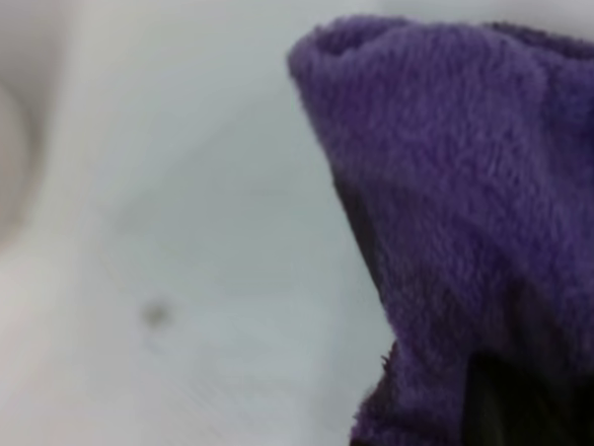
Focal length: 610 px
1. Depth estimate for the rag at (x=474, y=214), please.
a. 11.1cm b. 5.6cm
a
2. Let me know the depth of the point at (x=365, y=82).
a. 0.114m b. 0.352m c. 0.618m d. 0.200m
a
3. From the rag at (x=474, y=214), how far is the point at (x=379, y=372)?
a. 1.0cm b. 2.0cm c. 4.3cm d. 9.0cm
c
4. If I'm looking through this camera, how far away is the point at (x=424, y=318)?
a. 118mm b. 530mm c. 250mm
a
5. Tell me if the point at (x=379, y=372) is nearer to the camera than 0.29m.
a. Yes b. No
a
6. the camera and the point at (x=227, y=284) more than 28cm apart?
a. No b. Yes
a
